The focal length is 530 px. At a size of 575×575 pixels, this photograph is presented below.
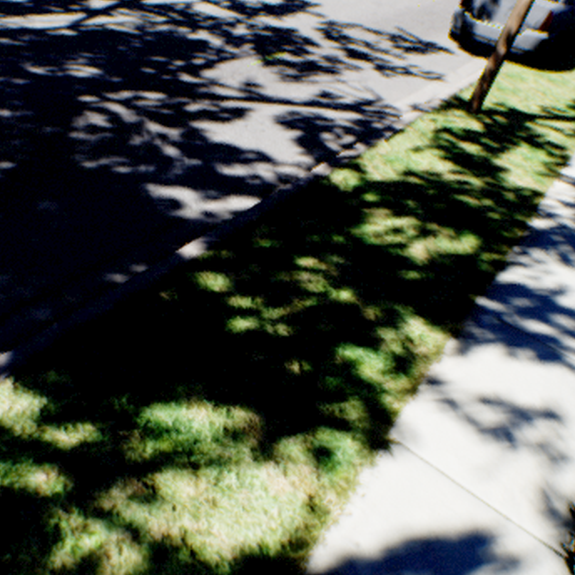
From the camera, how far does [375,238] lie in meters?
5.13

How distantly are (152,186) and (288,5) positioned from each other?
8.01 metres

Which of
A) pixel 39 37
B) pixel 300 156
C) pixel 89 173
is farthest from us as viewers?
pixel 39 37

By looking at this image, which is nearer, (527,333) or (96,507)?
(96,507)

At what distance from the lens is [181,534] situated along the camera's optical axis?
258 centimetres

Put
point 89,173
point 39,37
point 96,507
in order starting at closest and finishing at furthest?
point 96,507 < point 89,173 < point 39,37

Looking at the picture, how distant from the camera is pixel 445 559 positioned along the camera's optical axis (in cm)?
289

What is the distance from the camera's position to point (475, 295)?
4.82m

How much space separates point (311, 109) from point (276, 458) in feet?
18.3

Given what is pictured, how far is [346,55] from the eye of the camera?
31.6ft

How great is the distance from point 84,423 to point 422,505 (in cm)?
197

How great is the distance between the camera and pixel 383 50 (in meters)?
10.4

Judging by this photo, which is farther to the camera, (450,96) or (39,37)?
(450,96)

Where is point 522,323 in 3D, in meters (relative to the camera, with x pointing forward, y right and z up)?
(4.68, 1.91, -0.31)

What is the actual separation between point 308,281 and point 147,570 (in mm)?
2544

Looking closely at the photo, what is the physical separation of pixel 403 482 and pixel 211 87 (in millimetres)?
5831

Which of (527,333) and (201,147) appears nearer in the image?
(527,333)

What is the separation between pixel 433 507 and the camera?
3.11 metres

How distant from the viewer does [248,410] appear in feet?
10.7

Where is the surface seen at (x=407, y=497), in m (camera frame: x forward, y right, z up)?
(3.11, 0.67, -1.20)

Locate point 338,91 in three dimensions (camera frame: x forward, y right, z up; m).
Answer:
(8.24, 0.70, 2.91)

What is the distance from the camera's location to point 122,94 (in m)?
6.46

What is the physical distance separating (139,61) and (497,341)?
5931 mm
